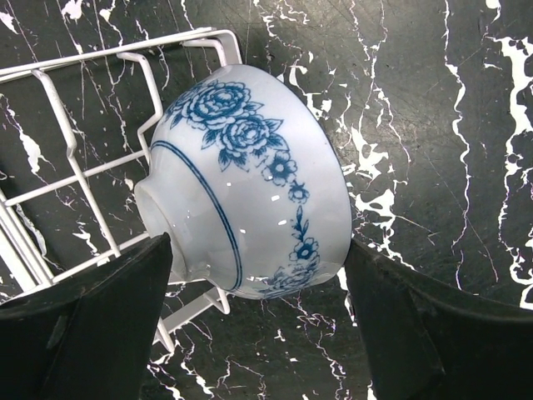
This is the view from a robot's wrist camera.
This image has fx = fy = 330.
**Left or right: which way does the flowered bowl at (245, 187) travel to reach the rack at (25, 262) in this shot?**
left

**Toward the flowered bowl at (245, 187), does the rack at (25, 262) need to move up or down in the image?**
up

**To reach the rack at (25, 262), which is stationary, would the flowered bowl at (245, 187) move closer to the camera or farther from the camera?**
farther

